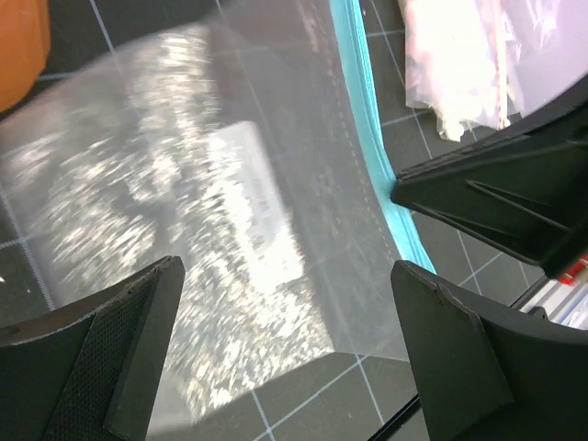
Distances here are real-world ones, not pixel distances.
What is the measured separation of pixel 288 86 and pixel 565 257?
283 mm

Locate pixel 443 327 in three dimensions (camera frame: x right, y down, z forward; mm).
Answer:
(41, 29, 99)

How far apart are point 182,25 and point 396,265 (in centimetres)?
29.4

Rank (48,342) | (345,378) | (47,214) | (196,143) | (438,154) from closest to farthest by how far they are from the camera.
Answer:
1. (48,342)
2. (47,214)
3. (196,143)
4. (345,378)
5. (438,154)

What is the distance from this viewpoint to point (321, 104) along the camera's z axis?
1.243 feet

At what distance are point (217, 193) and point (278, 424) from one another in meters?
0.20

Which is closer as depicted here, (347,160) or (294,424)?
(294,424)

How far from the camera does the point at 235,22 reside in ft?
1.13

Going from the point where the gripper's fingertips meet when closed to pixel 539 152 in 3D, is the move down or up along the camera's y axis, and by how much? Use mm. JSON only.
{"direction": "up", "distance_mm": 49}

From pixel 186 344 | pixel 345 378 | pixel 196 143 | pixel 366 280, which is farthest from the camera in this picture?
pixel 366 280

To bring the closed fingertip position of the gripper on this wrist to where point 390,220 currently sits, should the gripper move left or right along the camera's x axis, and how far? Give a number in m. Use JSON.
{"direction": "right", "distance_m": 0.055}

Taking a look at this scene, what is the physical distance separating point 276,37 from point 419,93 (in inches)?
6.70

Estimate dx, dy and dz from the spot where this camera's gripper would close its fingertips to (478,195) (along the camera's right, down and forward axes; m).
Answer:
(0.093, -0.031, 0.025)

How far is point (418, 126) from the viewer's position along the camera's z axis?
0.45 m

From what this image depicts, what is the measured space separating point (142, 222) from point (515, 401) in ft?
0.87

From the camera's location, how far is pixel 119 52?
28.8cm

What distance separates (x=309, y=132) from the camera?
366 mm

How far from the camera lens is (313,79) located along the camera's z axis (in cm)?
37.9

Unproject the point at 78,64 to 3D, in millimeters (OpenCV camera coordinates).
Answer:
(-165, -120, 272)

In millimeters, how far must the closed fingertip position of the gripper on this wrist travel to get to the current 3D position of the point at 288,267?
185

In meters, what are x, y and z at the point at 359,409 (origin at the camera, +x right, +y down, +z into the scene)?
(0.063, 0.182, 0.348)

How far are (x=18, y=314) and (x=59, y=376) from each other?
0.21 meters

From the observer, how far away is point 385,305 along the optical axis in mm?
382

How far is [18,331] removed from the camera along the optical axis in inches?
2.91

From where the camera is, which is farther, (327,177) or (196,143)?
(327,177)

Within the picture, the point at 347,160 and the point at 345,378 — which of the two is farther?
the point at 347,160

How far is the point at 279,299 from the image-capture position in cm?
32.4
